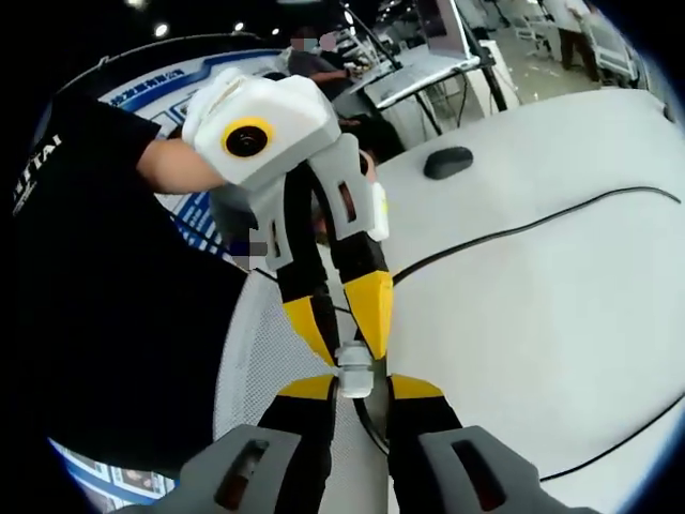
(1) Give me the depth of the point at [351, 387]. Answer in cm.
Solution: Its depth is about 11.0 cm.
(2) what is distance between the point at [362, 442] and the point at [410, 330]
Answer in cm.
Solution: 15.4 cm
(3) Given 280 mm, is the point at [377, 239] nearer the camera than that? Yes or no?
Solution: yes
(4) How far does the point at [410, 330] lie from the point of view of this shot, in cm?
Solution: About 26.4 cm from the camera.
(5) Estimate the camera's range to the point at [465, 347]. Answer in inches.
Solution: That's 8.4 in.
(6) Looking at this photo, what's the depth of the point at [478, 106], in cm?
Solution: Close to 136.2 cm.
